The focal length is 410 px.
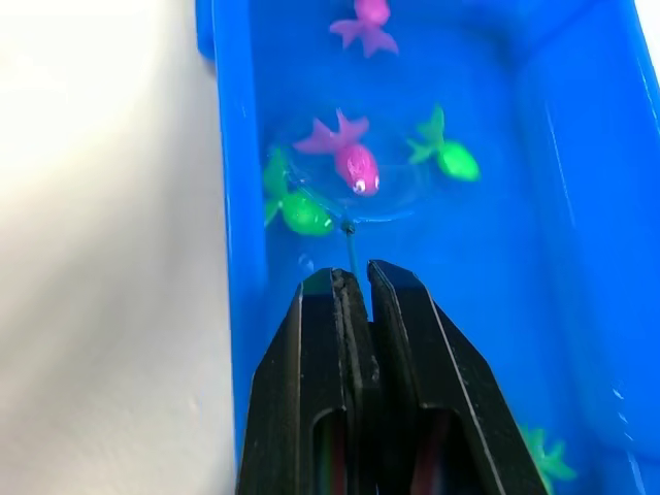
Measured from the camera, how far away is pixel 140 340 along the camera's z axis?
0.156 m

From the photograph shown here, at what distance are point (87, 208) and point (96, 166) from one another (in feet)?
0.062

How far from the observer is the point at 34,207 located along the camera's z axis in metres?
0.158

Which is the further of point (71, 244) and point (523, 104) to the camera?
point (523, 104)

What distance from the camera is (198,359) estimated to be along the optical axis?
0.525 ft

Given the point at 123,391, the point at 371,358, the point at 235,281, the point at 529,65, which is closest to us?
the point at 371,358

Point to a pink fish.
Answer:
(356, 166)

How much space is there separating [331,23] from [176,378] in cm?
16.9

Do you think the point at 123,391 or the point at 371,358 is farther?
the point at 123,391

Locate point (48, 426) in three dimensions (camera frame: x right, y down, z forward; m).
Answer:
(-0.099, 0.064, 0.141)

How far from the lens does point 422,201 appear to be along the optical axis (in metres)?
0.182

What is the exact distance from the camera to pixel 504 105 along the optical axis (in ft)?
0.711

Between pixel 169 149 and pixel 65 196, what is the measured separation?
46 mm

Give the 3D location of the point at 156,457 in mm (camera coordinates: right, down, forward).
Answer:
(-64, 79, 148)

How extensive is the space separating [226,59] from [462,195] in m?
0.124

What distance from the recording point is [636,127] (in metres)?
0.171

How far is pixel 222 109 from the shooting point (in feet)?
0.377

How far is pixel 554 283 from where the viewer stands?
0.198 m
